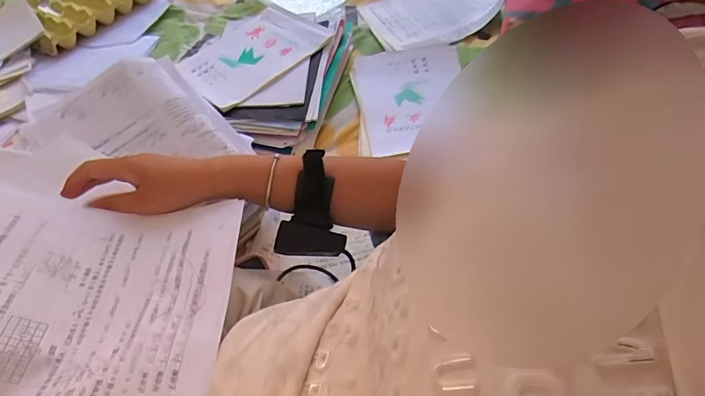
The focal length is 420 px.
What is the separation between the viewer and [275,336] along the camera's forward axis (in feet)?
0.900

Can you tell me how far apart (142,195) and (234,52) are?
438 mm

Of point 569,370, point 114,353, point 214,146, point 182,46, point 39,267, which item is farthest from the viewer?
point 182,46

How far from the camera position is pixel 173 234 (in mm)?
368

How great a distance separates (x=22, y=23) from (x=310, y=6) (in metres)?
0.585

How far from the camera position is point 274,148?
0.630m

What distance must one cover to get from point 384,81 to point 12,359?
625 millimetres

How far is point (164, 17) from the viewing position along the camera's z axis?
0.946 m

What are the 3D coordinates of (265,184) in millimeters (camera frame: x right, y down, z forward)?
(-86, -13, 407)

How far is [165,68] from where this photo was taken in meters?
0.616

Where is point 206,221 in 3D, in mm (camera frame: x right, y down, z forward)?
(-132, 21, 373)

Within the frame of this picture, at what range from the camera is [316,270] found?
0.499 m

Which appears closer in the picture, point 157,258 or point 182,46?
point 157,258

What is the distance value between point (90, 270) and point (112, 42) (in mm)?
732

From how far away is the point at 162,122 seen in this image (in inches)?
21.21

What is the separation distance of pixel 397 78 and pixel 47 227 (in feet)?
1.871

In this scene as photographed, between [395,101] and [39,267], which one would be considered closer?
[39,267]

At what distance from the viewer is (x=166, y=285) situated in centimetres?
32.8

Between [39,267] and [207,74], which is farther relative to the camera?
[207,74]

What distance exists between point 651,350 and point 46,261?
1.283 ft

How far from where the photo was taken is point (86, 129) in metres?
0.548

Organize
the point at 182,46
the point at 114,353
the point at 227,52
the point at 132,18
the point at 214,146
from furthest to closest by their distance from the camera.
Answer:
the point at 132,18 > the point at 182,46 > the point at 227,52 > the point at 214,146 > the point at 114,353

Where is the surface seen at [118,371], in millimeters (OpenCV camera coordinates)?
(-152, 113, 270)
